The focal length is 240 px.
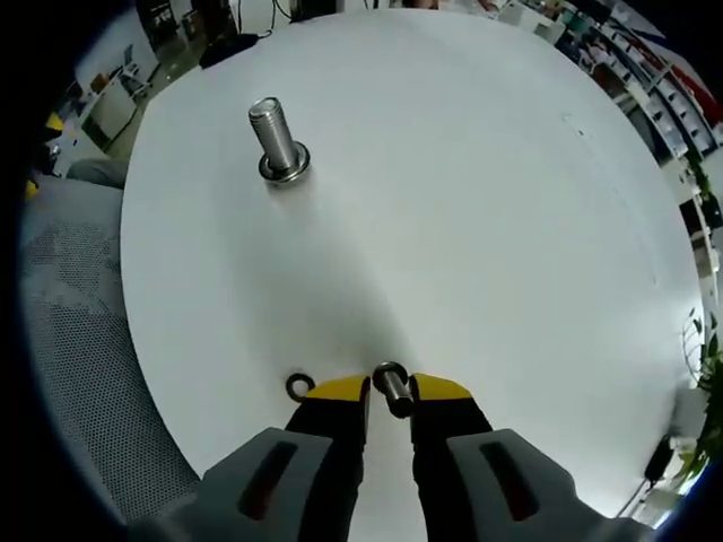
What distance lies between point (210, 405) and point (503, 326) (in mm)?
214

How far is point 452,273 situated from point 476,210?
0.054 meters

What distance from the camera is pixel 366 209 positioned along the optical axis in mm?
156

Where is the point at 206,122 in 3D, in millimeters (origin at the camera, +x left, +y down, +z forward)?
(190, -164, 174)

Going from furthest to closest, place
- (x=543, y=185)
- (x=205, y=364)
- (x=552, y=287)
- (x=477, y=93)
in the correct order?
(x=477, y=93), (x=543, y=185), (x=552, y=287), (x=205, y=364)

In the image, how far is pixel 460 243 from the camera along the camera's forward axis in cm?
15.5

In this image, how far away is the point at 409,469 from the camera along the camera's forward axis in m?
0.118

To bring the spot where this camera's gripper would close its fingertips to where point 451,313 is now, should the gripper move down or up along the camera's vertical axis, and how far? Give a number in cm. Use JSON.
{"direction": "up", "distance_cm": 2.8}

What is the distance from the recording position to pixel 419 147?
17.2cm

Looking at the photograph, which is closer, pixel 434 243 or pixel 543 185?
pixel 434 243

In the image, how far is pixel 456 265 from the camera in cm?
15.1

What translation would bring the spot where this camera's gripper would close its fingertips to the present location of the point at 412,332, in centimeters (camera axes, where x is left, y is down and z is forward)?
(-1.0, -1.8, 1.2)

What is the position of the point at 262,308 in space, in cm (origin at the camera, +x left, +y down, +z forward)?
(7.3, 2.4, 13.7)

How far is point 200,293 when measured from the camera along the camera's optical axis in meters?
0.136

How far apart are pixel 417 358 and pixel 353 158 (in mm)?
147

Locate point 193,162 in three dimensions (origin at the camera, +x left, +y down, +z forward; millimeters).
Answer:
(177, -105, 160)

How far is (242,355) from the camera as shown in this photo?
12.9 centimetres

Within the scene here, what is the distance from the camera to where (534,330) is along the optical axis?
14.5 centimetres

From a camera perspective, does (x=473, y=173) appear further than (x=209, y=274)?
Yes

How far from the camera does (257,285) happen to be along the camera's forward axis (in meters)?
0.140

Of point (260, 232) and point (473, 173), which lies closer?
point (260, 232)

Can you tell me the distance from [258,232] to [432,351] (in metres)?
0.139

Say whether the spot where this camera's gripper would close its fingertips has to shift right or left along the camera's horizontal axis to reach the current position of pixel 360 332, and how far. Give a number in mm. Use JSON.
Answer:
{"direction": "left", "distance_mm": 21}

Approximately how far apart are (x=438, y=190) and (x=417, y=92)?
0.421 feet

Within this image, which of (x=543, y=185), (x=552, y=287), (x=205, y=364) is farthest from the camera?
(x=543, y=185)

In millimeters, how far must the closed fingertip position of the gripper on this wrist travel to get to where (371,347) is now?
20

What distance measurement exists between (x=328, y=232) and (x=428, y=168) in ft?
0.295
